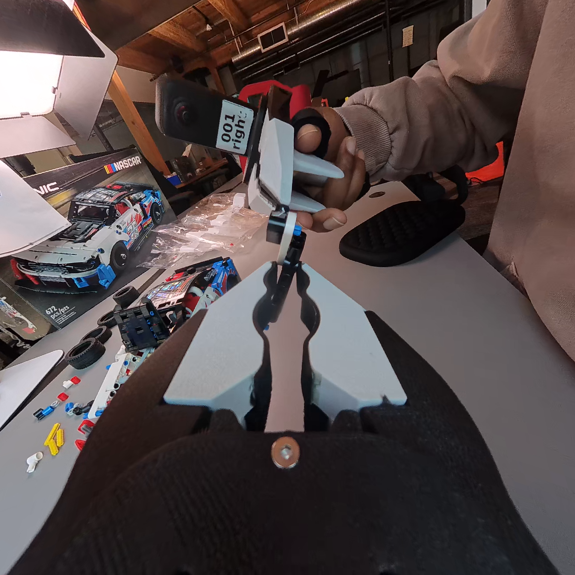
What is the distance between the camera and the spot at pixel [338, 487] (cm)? Round it.
5
Roughly how much farther back than the spot at pixel [264, 156] is the spot at pixel [496, 97] (cm)? Round it.
13
Camera distance of the spot at pixel [549, 202] (cm)? Round it.
19
Estimate, in the real 3D scene, the distance from the spot at pixel [264, 156] to the spot at pixel [496, 97]. (in cm) Round it.
31
Guess how far the spot at pixel [84, 336] is from the lens. (in cm) Round it.
43
